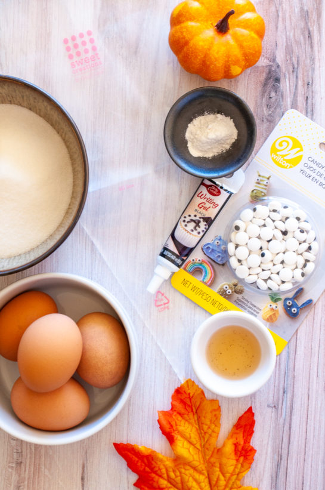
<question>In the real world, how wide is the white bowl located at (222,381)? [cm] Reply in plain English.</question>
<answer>The white bowl located at (222,381) has a width of 6.5 cm.</answer>
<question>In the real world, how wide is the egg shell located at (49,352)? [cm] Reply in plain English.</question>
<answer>The egg shell located at (49,352) has a width of 4.3 cm.</answer>
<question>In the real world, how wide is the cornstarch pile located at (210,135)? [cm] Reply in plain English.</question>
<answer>The cornstarch pile located at (210,135) has a width of 3.9 cm.</answer>
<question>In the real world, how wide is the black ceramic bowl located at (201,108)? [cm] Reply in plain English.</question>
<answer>The black ceramic bowl located at (201,108) has a width of 7.0 cm.</answer>
